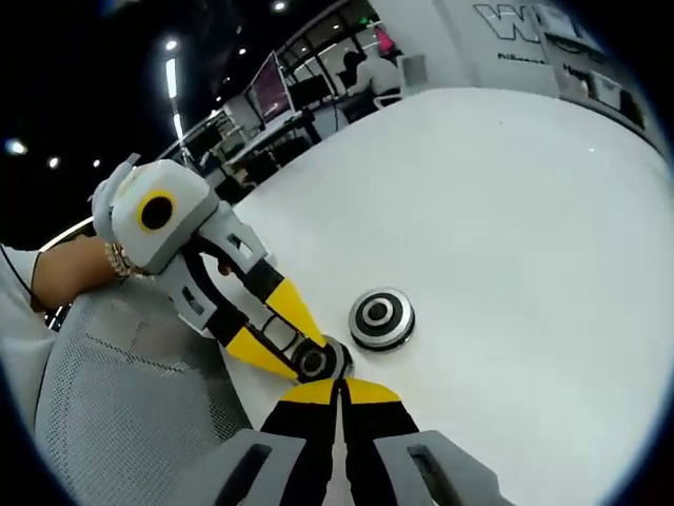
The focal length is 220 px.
Q1. I want the one farther from the camera, the wheel near (314, 362) or the spot at (378, 399).
A1. The wheel near (314, 362)

Q2. camera to the spot at (322, 221) distance pls
(in cm)
A2. 27.5 cm

Q3. Which object has the greater depth, the spot at (314, 299) or the spot at (204, 219)?
A3. The spot at (314, 299)

Q4. Depth estimate for the spot at (463, 115), please. (in cm)
A4. 36.4 cm

Q5. Is the spot at (500, 327) nearer to the point the photo was taken from than the spot at (234, 103)? Reply YES or NO.
A5. YES

